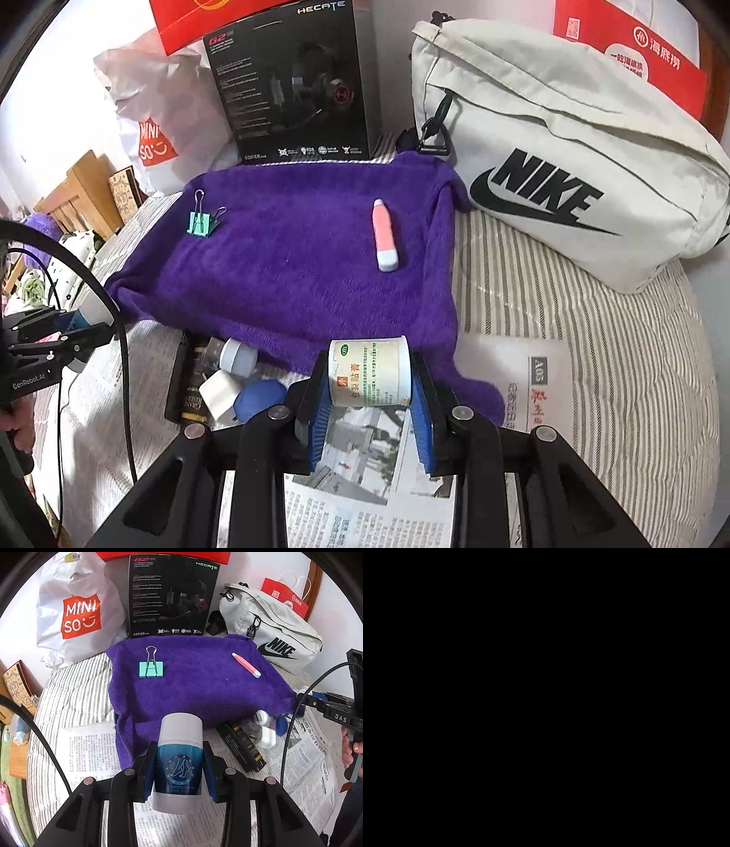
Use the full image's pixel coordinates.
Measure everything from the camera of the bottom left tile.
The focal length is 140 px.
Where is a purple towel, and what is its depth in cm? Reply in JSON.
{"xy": [197, 679], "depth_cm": 24.9}
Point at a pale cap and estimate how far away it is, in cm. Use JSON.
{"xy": [181, 729], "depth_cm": 10.2}
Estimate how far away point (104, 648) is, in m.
0.273
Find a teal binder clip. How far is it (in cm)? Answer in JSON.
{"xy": [151, 667], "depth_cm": 23.2}
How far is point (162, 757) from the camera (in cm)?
9.3
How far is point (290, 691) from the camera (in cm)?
22.5
